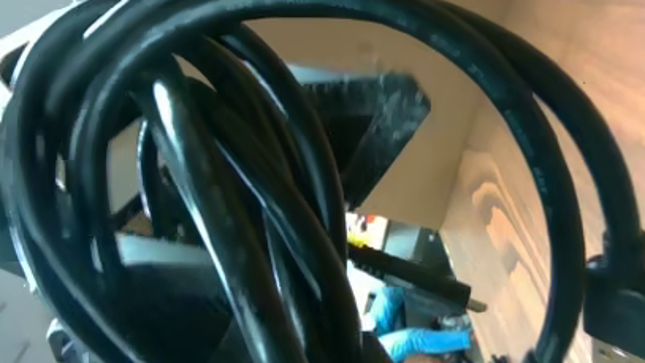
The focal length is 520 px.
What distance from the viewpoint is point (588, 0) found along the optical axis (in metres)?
0.602

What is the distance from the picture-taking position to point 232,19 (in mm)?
90

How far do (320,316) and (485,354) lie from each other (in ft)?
2.501

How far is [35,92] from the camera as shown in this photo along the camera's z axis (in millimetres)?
110

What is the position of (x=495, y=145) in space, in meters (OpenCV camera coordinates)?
(0.284, -0.060, 0.840)

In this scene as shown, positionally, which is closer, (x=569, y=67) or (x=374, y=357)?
(x=374, y=357)

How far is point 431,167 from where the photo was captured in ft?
3.302

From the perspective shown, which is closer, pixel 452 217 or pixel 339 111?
pixel 339 111

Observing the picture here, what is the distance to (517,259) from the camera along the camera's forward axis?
0.706m

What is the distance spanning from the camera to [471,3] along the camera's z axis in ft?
2.826

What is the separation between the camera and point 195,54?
9.4 cm

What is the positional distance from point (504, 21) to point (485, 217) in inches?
13.18

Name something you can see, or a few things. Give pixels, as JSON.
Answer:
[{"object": "USB plug", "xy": [626, 330]}]

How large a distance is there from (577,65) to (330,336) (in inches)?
24.63

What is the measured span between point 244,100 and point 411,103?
70 mm

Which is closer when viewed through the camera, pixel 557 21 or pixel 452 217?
pixel 557 21

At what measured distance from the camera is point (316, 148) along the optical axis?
0.102 metres

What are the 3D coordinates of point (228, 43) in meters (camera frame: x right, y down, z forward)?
(-0.017, -0.026, 0.096)
